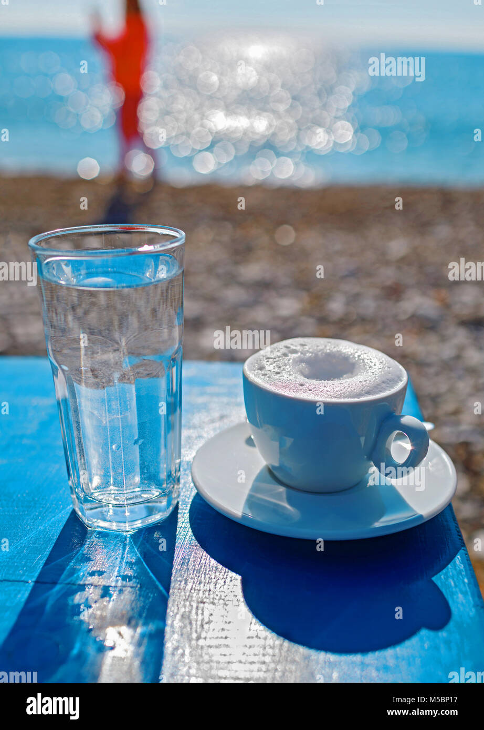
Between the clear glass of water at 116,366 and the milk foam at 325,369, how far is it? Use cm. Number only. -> 11.4
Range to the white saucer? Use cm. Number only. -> 46.1
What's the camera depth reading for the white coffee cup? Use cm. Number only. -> 44.8
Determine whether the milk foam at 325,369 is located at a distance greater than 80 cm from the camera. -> No.
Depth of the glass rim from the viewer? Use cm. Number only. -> 48.3
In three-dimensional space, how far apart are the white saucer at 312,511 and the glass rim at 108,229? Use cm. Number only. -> 18.2
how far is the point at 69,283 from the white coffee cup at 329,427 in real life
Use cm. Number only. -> 14.5
